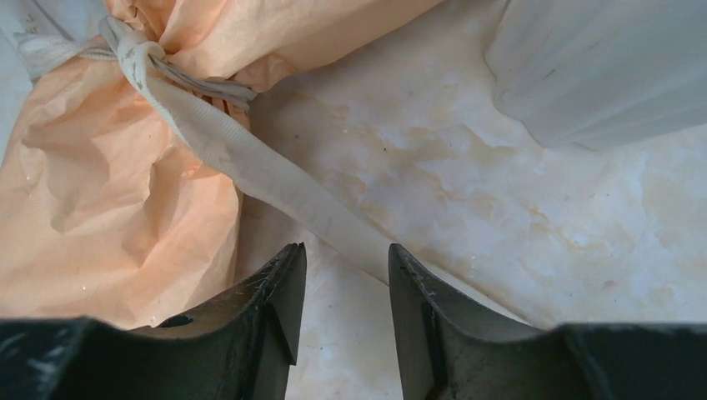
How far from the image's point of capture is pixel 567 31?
9.4cm

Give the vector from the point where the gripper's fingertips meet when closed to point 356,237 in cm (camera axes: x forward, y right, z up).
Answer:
(1.2, 0.5, 0.5)

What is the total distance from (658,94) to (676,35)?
0.022 m

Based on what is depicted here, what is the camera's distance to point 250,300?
0.087 m

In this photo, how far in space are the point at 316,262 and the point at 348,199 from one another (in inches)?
1.37

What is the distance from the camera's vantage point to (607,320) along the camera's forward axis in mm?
160

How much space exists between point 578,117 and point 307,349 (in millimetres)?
153

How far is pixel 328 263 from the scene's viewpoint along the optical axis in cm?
17.6

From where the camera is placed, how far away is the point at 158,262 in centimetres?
12.4

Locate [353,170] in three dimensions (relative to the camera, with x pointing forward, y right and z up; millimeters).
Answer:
(174, 0, 15)

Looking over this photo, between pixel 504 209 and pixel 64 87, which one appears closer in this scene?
pixel 64 87

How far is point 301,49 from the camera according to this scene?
13.1cm

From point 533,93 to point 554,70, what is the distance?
0.071ft

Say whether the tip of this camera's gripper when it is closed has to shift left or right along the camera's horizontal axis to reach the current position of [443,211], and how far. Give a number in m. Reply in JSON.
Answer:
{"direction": "right", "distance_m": 0.046}

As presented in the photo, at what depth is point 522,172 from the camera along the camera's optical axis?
0.539 feet

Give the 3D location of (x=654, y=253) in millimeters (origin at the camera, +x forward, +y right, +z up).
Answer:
(157, 133, -23)

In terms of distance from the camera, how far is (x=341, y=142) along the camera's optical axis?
0.175 meters

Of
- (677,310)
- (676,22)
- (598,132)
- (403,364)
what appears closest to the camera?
(676,22)

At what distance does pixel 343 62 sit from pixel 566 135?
0.104 m

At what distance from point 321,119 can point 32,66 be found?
0.107 meters

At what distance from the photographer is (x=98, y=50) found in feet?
0.375

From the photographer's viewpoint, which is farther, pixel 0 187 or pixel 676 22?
pixel 0 187

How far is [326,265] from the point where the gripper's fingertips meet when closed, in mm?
30

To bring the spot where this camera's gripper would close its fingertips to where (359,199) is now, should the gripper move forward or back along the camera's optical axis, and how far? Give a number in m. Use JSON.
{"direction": "forward", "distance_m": 0.025}

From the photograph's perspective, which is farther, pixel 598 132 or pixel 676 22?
pixel 598 132

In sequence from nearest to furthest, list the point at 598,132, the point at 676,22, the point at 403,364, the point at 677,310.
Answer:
the point at 676,22 < the point at 403,364 < the point at 598,132 < the point at 677,310

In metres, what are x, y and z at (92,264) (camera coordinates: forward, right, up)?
(0.122, -0.090, -0.021)
